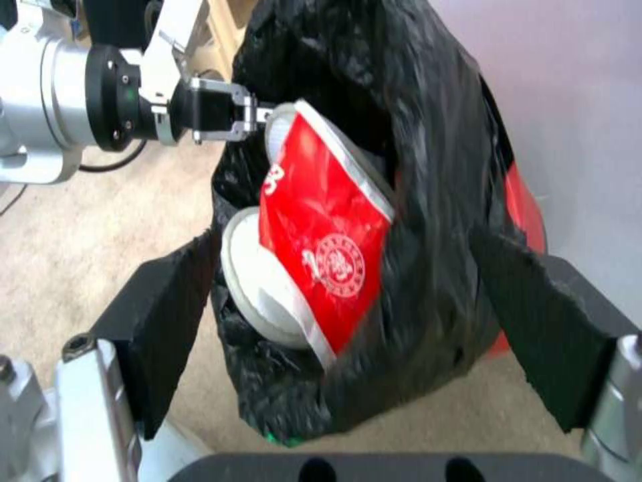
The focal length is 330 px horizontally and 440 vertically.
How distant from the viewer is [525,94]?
36.7 cm

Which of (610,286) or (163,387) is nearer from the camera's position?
(163,387)

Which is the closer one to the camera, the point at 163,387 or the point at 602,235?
the point at 163,387

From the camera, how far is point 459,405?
49.4 cm

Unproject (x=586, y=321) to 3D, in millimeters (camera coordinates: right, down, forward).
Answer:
(63, 14, 77)

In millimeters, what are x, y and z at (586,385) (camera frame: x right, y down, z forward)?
(64, 26, 77)

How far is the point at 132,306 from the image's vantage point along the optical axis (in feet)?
0.27

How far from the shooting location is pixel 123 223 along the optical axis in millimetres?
1020

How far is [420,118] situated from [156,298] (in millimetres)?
131

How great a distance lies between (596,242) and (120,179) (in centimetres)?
132.3

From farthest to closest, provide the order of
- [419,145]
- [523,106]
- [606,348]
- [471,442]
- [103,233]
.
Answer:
[103,233] → [471,442] → [523,106] → [419,145] → [606,348]

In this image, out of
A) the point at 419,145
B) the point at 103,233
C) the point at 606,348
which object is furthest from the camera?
the point at 103,233

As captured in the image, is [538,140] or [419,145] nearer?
[419,145]

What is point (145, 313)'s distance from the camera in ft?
0.26

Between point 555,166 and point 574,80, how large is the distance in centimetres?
8.4

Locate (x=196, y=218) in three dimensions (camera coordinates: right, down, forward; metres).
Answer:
(-0.349, -0.049, 0.923)

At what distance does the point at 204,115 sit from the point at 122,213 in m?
0.97

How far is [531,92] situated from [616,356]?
36.8 cm

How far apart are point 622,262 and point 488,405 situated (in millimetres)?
220

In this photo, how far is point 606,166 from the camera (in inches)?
13.66

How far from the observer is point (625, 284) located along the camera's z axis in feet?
1.31

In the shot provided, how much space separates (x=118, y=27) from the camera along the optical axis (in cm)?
103.4

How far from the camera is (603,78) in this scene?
1.015 ft
